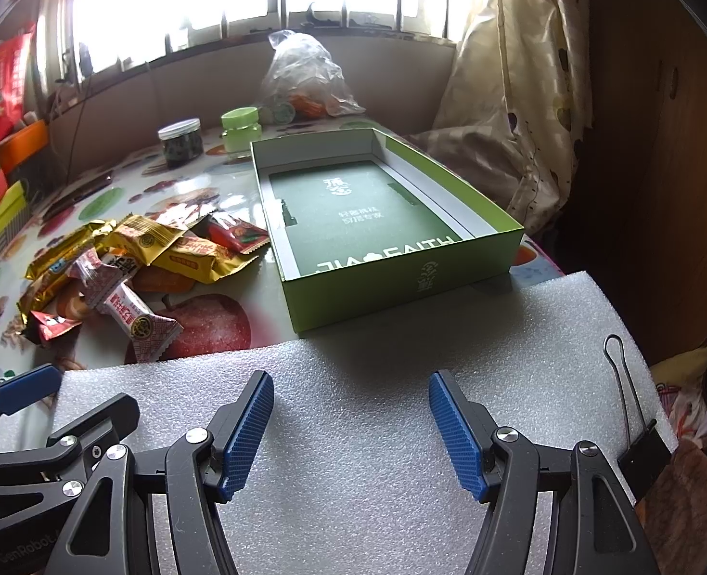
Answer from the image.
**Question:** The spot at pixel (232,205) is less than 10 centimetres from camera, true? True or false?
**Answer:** false

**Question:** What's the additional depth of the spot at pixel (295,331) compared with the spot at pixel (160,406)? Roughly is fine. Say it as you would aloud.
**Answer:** four centimetres

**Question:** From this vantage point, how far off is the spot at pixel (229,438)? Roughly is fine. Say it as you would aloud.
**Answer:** seven centimetres

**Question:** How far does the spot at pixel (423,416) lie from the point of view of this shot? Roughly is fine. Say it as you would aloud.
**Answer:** eleven centimetres

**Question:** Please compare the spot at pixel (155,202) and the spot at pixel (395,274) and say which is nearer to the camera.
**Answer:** the spot at pixel (395,274)

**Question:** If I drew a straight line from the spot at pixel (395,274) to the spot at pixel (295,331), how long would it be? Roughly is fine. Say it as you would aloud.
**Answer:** six centimetres

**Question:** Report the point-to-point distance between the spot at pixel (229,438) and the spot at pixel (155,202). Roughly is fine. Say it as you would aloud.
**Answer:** thirty-one centimetres

